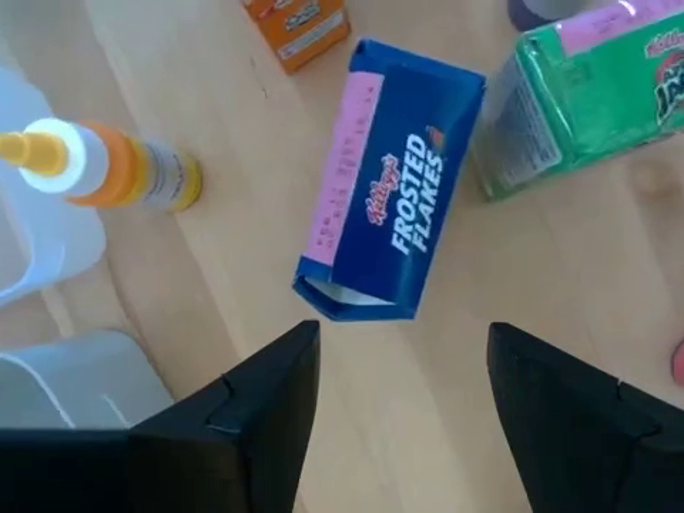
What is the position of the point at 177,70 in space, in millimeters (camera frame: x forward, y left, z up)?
(260, 91, 103)

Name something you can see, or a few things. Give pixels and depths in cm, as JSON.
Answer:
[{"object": "yellow-capped orange bottle", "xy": [100, 164], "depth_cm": 17.6}, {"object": "orange carton", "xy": [298, 27], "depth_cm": 21.0}]

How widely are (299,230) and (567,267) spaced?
148mm

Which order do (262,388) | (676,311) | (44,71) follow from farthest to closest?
(44,71)
(676,311)
(262,388)

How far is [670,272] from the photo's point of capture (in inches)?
9.46

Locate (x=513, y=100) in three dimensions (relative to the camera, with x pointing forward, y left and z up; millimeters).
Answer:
(146, -55, 50)

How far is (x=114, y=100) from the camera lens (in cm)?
26.5

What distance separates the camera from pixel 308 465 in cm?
26.8

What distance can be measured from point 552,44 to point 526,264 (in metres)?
0.144

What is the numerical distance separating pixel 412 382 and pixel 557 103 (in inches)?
6.91

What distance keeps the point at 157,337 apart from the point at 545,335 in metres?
0.220

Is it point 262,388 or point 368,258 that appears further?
point 368,258

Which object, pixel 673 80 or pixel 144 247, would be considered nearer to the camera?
pixel 673 80

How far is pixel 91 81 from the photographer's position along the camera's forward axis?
0.265 m

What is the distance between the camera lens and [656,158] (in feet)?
0.778

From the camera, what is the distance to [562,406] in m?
0.072

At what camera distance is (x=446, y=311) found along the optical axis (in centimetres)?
25.4

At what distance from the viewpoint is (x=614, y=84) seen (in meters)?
0.122
